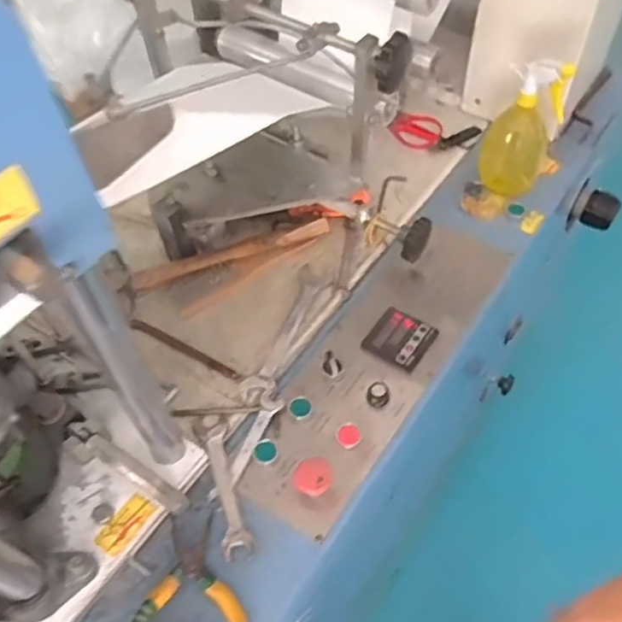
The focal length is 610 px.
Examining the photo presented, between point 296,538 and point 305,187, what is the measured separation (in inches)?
17.41

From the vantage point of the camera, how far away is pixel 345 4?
931 mm

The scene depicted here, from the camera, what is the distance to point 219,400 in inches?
28.16

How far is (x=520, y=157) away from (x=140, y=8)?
0.552m

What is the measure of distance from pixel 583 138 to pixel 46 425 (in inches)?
36.57

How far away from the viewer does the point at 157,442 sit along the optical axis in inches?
24.48

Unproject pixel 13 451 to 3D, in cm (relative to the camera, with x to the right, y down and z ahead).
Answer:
(-28.7, 13.8, 60.8)

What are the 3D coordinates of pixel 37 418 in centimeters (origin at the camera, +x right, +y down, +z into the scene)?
(-27.9, 11.1, 64.3)

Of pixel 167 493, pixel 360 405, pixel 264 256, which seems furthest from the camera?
pixel 264 256

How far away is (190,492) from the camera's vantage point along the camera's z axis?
65.1cm

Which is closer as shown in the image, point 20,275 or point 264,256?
point 20,275

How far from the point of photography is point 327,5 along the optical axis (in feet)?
3.090

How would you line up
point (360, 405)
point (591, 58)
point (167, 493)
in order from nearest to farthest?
1. point (167, 493)
2. point (360, 405)
3. point (591, 58)

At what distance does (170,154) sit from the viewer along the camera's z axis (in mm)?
827

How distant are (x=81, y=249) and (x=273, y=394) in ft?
1.186

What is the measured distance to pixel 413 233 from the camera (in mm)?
778

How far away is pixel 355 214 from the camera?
0.832m

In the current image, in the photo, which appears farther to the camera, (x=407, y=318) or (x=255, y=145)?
(x=255, y=145)

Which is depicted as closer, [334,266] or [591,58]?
[334,266]

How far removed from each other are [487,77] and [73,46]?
5.566ft

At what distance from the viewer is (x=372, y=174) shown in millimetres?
941

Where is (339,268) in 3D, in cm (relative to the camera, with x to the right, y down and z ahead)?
(4.0, -5.6, 84.0)

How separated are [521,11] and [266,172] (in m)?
0.442
